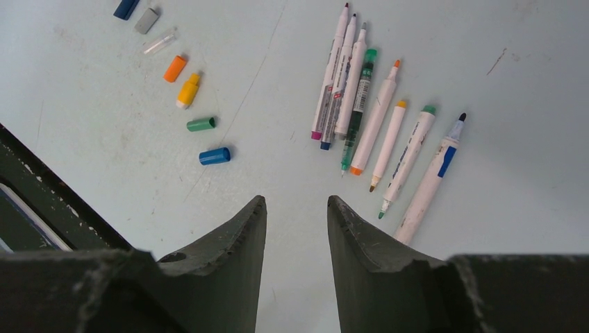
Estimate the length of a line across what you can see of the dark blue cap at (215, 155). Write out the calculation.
Actual span ≈ 3.5 cm
Opposite edges: (199, 159), (230, 153)
Span in the image = √((230 - 199)² + (159 - 153)²) = 32 px
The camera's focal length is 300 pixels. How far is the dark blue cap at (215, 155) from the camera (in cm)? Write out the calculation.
Depth = focal length · actual span / span in the image = 300 · 3.5 / 32 = 32.8 cm
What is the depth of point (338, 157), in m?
0.297
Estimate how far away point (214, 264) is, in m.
0.069
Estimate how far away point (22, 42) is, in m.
0.411
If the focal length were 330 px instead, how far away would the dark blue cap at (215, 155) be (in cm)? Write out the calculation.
Depth = focal length · actual span / span in the image = 330 · 3.5 / 32 = 36.1 cm
